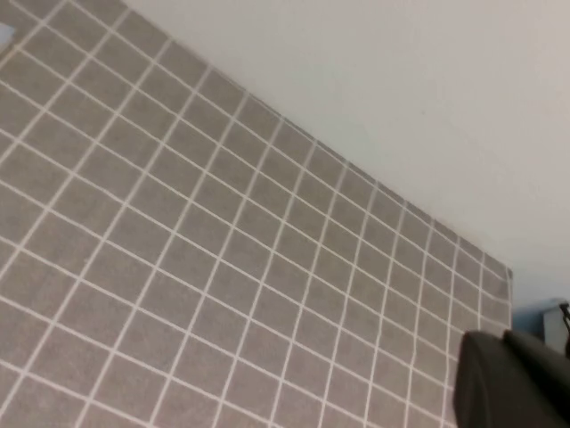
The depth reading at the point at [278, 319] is 50.5 cm.
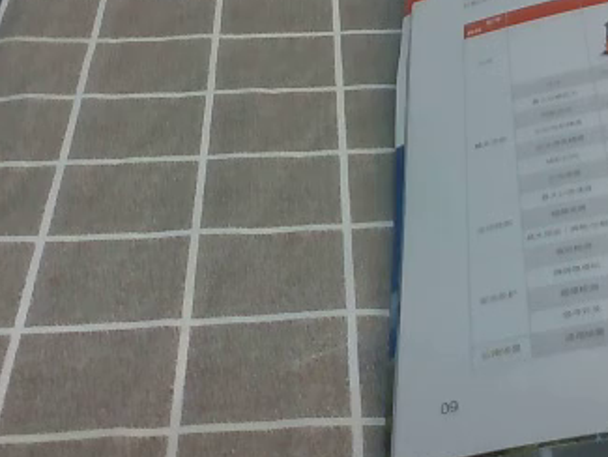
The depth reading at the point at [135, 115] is 43.1 cm.
